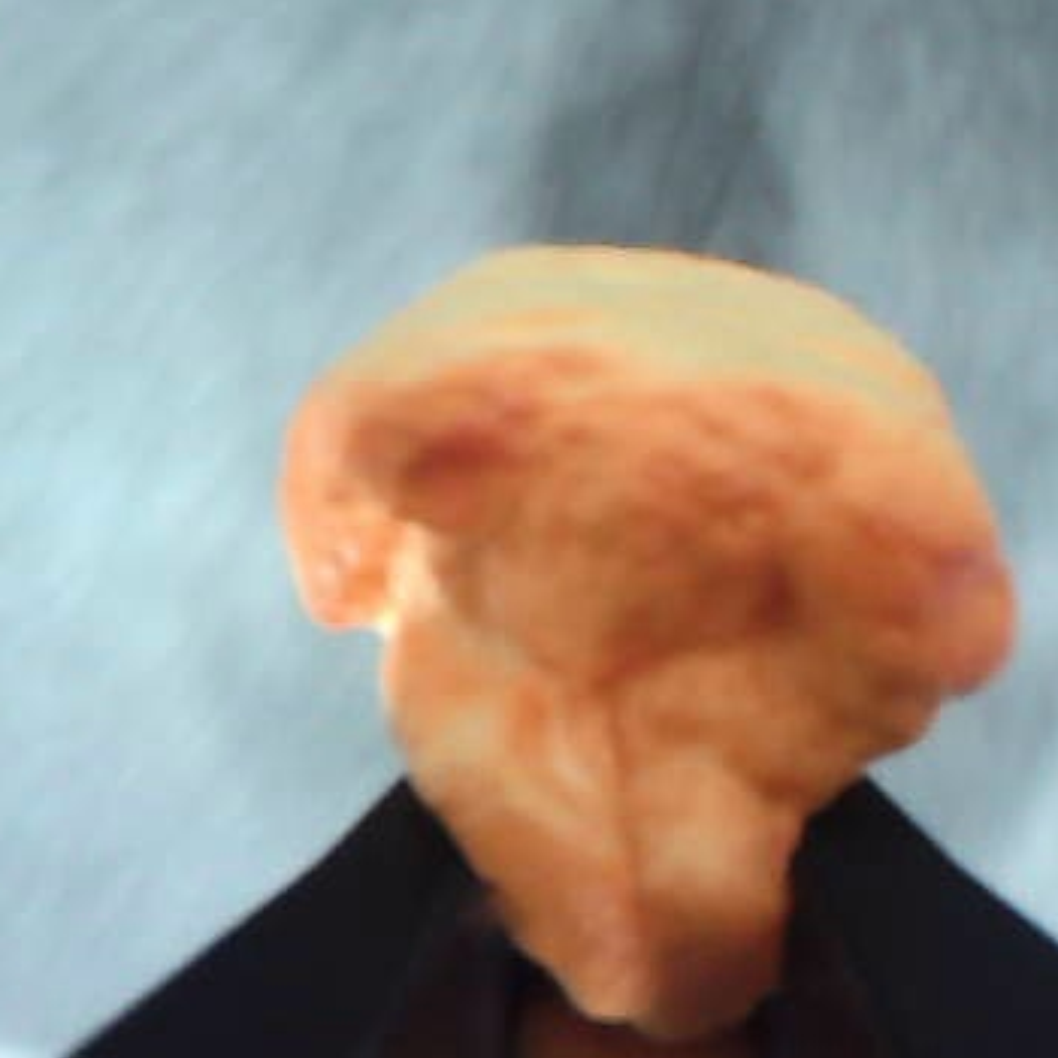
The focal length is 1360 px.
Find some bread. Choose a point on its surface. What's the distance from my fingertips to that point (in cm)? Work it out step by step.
Where the fingertips would meet: at (636, 703), depth ≈ 12.3 cm
Bread: at (651, 593), depth ≈ 8.2 cm
Forward = object depth - fingertip depth = 8.2 - 12.3 = -4.1 cm
Right of the fingertips ≈ 0.1 cm
Down from the fingertips ≈ -1.6 cm
Straight-line distance = sqrt(forward^2 + right^2 + down^2) = sqrt((-4.1)^2 + 0.1^2 + (-1.6)^2) = 4.4 cm
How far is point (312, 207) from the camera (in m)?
0.14
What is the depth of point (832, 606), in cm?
8.3
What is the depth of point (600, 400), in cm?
8.5
